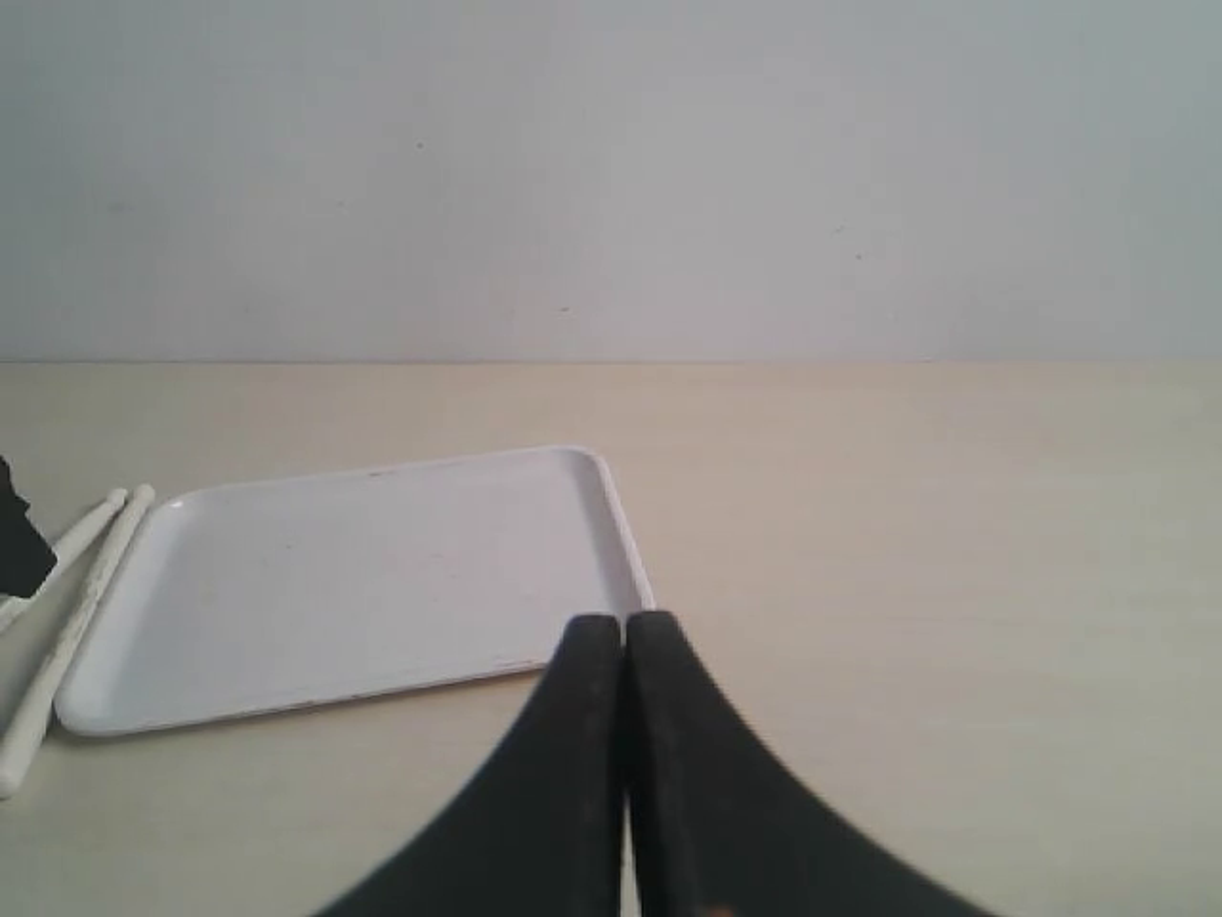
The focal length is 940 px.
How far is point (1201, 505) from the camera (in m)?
0.511
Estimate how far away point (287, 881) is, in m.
0.331
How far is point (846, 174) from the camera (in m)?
0.624
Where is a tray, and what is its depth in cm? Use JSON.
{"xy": [365, 575], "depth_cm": 47.7}
